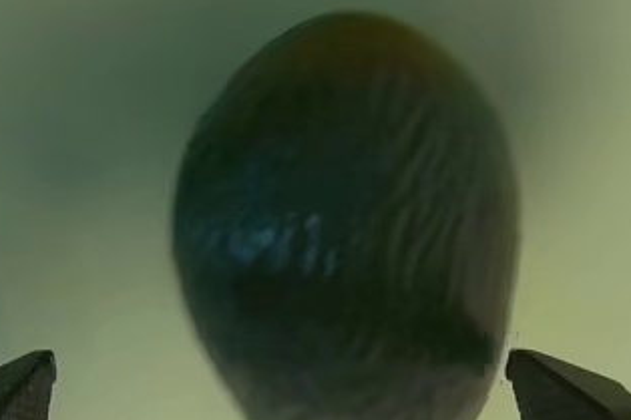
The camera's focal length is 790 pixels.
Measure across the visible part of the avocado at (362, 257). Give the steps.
Real span ≈ 6.0 cm
Opposite edges: (203, 349), (515, 169)
Apparent span = √((515 - 203)² + (349 - 169)²) = 360 px
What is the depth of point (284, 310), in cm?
12.2
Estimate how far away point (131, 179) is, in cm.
15.8
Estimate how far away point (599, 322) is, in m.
0.169
